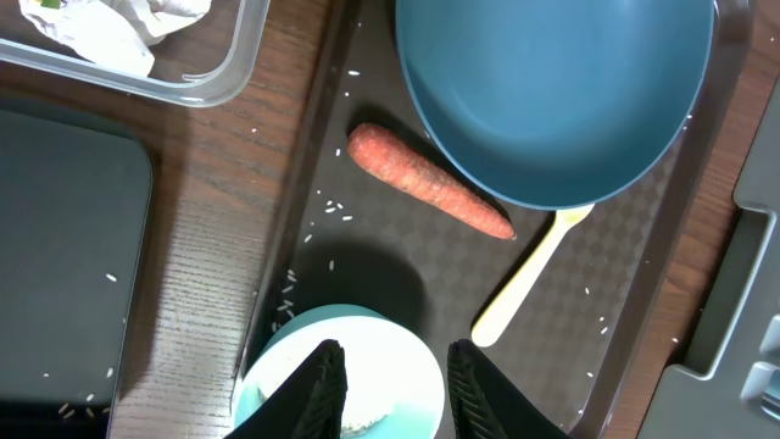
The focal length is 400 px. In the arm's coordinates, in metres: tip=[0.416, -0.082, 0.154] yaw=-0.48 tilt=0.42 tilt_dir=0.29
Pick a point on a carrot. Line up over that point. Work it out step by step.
Carrot: pixel (380, 153)
Spot straight below the gripper: (313, 232)
Error right in the image ≈ 0.035 m
Error up in the image ≈ 0.049 m
Image right, in the arm's axes = (cos(yaw), sin(yaw)) = (cos(-0.48), sin(-0.48)) = (0.887, -0.462)
Image up, in the arm's axes = (-sin(yaw), cos(yaw)) = (0.462, 0.887)
Move = error right × image right + error up × image up = 0.035 × (0.887, -0.462) + 0.049 × (0.462, 0.887) = (0.054, 0.027) m
Goal = tip + move = (0.416, -0.082) + (0.054, 0.027) = (0.470, -0.055) m
Distance to move = √(0.054² + 0.027²) = 0.060 m
Already lined up (within 0.02 m)? 0.060 ≥ 0.02, so no
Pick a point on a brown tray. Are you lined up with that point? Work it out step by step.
Brown tray: pixel (421, 270)
Spot straight below the gripper: (313, 232)
Error right in the image ≈ 0.072 m
Error up in the image ≈ -0.029 m
Image right, in the arm's axes = (cos(yaw), sin(yaw)) = (cos(-0.48), sin(-0.48)) = (0.887, -0.462)
Image up, in the arm's axes = (-sin(yaw), cos(yaw)) = (0.462, 0.887)
Move = error right × image right + error up × image up = 0.072 × (0.887, -0.462) + (-0.029) × (0.462, 0.887) = (0.050, -0.059) m
Goal = tip + move = (0.416, -0.082) + (0.050, -0.059) = (0.466, -0.141) m
Distance to move = √(0.050² + (-0.059)²) = 0.077 m
Lined up (within 0.02 m)? 0.077 ≥ 0.02, so no
